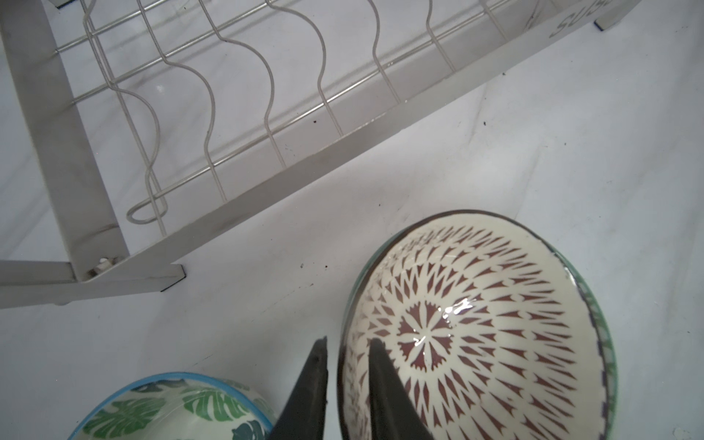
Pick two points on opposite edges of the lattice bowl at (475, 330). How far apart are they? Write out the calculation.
Physical size ≈ 10.9 cm
Edge pixels: (344, 324), (606, 324)
Size in the image = 606 - 344 = 262 px
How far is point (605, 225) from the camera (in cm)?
16.9
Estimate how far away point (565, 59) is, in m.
0.191
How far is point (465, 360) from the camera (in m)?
0.130
